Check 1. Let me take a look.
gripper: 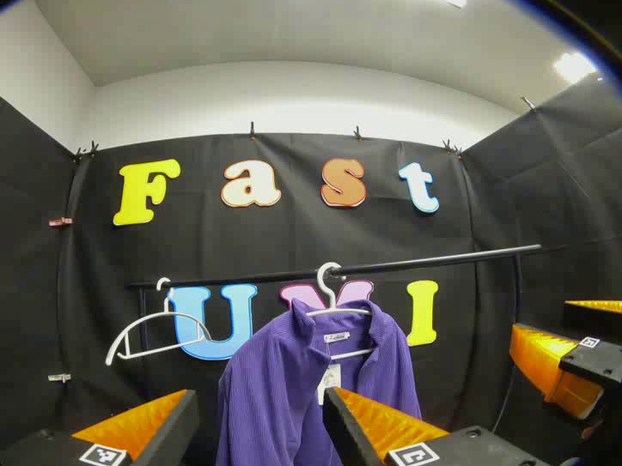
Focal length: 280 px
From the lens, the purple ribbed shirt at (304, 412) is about 41 cm away.
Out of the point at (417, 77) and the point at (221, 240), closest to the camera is the point at (221, 240).
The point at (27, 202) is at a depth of 62 cm.
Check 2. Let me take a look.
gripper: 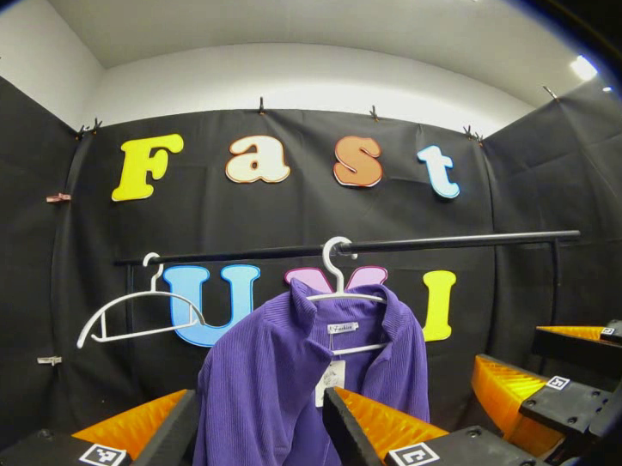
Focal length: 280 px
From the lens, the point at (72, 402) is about 57 cm away.
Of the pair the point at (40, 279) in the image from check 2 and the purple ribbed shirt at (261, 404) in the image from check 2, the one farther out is the point at (40, 279) in the image from check 2.
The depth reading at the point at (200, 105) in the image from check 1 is 146 cm.
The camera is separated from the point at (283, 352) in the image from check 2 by 33 cm.
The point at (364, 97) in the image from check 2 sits 132 cm from the camera.
